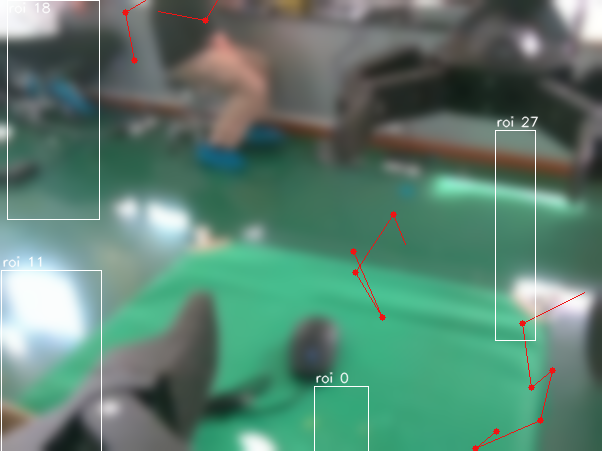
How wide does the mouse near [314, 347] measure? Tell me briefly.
2.3 inches or so.
